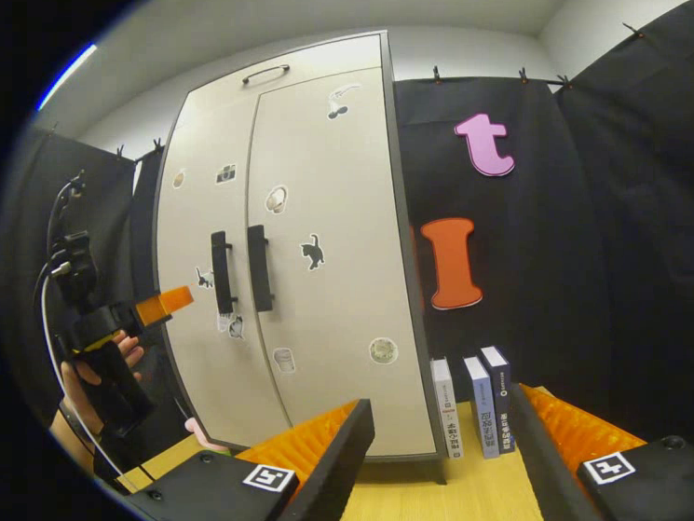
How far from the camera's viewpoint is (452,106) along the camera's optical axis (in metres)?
0.993

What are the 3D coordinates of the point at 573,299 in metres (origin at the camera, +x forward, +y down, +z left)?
(0.819, 0.158, -0.789)

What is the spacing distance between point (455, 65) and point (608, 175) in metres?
0.950

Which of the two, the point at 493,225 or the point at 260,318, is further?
the point at 493,225

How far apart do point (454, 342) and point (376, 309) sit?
63.3 centimetres

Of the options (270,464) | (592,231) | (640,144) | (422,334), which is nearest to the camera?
(270,464)

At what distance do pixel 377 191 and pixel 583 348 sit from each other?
3.288 ft

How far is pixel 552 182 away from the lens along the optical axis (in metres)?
0.864

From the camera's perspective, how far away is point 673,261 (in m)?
0.468

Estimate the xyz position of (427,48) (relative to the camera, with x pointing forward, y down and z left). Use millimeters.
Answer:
(1183, -1302, -314)

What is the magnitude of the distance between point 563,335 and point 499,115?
1017 millimetres

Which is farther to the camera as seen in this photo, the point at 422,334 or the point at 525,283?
the point at 525,283

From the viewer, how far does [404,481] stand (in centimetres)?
50.8

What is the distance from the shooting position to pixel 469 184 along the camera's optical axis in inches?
37.54

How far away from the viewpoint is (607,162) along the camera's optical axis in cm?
69.5

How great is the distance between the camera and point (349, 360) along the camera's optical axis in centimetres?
44.3

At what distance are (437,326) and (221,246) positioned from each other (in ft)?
2.443

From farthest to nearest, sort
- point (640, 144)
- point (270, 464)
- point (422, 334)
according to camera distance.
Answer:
1. point (640, 144)
2. point (422, 334)
3. point (270, 464)

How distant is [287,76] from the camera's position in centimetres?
53.5

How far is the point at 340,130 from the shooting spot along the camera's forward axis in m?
0.475

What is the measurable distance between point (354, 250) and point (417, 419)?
13.07 inches

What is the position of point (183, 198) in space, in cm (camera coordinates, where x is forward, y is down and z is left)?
(57.3, -14.9, 36.9)

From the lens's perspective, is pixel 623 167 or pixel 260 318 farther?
pixel 623 167
